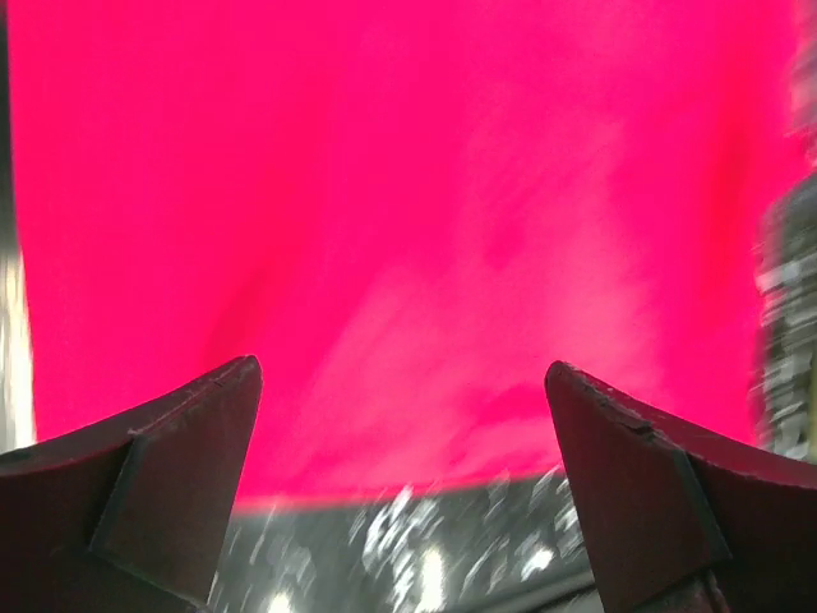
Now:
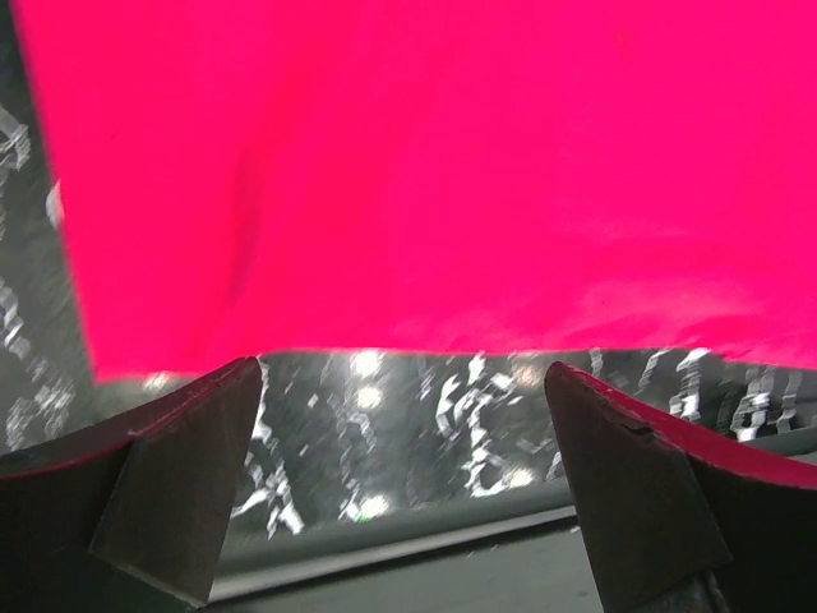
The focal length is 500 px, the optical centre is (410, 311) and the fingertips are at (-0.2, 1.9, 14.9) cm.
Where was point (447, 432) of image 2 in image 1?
[372, 570]
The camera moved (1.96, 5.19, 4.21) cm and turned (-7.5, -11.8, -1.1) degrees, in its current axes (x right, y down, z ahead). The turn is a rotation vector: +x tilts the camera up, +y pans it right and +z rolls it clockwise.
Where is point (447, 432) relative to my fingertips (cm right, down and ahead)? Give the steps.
Same point in image 1: (372, 570)
Lens distortion: small
Corrected for the turn = (372, 570) rotated by (7.5, 11.8, 1.1) degrees = (471, 493)
Parallax in y = 493 - 432 = 61 px
Pixels from centre = 493 - 311 = 182 px
Depth = (focal length × move down - pixels from centre × move ahead) / parallax = (500 × 5.19 - 182 × 4.21) / 61 = (2595 - 766.22) / 61 = 1828.78 / 61 = 30.0 cm
Right of the camera = (x - centre x) × depth / focal length = (447 - 410) × 30.0 / 500 = 2.2 cm
Down from the camera = (y - centre y) × depth / focal length = (432 - 311) × 30.0 / 500 = 7.3 cm
From the fingertips = (right, down, depth) - fingertips = (2.2, 7.3, 30.0) - (-0.2, 1.9, 14.9) = (2.4, 5.4, 15.1) cm
Would the fingertips close on that exact spot? no
